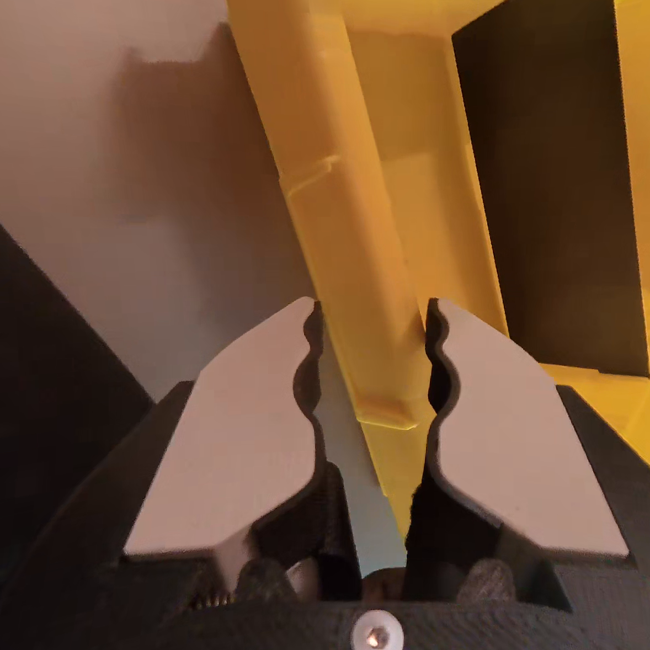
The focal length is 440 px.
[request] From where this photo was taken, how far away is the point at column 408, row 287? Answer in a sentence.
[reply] In camera coordinates, the point at column 408, row 287 has a depth of 126 millimetres.
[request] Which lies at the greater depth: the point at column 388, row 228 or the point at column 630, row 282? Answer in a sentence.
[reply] Checking the point at column 388, row 228 against the point at column 630, row 282, the farther from the camera turns out to be the point at column 630, row 282.
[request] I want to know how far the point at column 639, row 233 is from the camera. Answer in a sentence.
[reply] Judging by eye, the point at column 639, row 233 is 291 millimetres from the camera.
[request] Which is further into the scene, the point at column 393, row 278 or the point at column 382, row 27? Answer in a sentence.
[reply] Of the two, the point at column 393, row 278 and the point at column 382, row 27, the farther is the point at column 382, row 27.
